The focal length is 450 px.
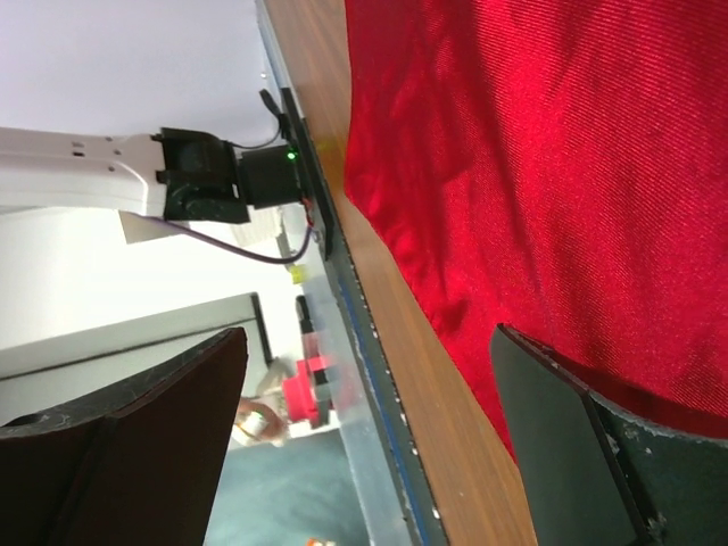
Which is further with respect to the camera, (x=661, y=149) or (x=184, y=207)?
(x=184, y=207)

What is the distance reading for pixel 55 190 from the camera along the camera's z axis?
14.73 inches

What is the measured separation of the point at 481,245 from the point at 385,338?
0.651 feet

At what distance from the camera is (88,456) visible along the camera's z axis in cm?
6.7

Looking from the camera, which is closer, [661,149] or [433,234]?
[661,149]

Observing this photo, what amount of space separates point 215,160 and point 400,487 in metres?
0.35

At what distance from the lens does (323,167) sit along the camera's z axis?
0.42 meters

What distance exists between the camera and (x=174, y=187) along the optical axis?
1.326 feet

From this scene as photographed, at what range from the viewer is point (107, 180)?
15.05 inches

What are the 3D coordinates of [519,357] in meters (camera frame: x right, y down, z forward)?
(0.040, 0.022, 0.124)

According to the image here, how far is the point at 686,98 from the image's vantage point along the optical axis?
7.2cm

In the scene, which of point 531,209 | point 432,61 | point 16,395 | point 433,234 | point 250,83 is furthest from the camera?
point 16,395

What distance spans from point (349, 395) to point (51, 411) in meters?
0.53

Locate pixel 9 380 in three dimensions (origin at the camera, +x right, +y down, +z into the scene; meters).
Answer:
(-2.231, 0.617, 2.713)

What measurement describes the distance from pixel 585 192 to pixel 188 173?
391 millimetres

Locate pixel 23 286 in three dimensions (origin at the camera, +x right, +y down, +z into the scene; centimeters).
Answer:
(-198.9, 3.4, 251.2)

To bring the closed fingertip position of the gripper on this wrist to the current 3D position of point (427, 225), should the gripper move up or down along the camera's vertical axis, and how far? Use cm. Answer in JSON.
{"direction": "up", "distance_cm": 4.1}

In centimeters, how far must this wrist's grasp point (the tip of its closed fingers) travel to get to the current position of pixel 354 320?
27.4

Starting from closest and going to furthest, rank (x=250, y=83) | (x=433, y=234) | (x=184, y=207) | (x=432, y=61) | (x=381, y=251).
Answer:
1. (x=432, y=61)
2. (x=433, y=234)
3. (x=381, y=251)
4. (x=184, y=207)
5. (x=250, y=83)

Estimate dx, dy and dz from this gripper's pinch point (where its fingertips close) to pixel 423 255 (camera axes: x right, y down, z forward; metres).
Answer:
(0.024, -0.029, 0.049)

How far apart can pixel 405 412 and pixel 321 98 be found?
253 millimetres

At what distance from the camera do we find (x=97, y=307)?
2589 mm

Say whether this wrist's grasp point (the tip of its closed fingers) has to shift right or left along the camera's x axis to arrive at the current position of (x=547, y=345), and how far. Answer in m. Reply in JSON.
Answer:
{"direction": "right", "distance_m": 0.049}

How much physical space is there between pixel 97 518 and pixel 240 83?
29.44 inches

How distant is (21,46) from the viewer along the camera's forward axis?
1.842ft

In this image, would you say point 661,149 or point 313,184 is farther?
point 313,184

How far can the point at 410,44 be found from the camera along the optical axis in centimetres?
16.5
